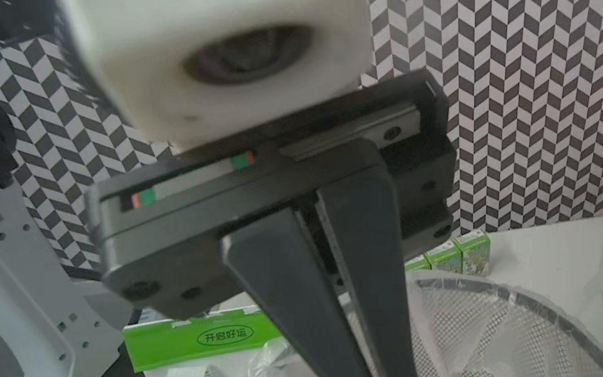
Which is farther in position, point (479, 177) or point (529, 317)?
point (479, 177)

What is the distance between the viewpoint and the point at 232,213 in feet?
0.375

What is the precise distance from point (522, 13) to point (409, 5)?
16.4cm

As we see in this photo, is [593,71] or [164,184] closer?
[164,184]

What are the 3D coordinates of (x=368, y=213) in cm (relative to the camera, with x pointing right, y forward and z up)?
(1.8, 11.0, -0.6)

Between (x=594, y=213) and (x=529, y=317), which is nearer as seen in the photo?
(x=529, y=317)

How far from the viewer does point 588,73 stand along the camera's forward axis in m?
0.577

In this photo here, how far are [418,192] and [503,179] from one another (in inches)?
24.63

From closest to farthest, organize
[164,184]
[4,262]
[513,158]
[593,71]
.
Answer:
[164,184] → [4,262] → [593,71] → [513,158]

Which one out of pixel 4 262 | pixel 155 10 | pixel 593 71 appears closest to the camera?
pixel 155 10

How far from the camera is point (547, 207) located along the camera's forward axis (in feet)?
2.326

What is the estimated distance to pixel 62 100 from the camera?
2.275 ft

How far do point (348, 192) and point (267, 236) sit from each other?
22mm

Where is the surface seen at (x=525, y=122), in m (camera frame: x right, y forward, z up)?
(0.364, 0.630, 0.101)

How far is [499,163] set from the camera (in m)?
0.673

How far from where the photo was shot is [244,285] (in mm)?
112

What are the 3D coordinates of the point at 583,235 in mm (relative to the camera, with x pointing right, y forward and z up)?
(509, 680, -81)

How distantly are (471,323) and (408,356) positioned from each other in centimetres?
22.1

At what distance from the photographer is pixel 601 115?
2.001ft

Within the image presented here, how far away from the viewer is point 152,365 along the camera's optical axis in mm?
360

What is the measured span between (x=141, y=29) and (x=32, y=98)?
737 mm

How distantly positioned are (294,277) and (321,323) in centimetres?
1.2

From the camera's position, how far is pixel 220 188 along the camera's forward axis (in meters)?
0.120
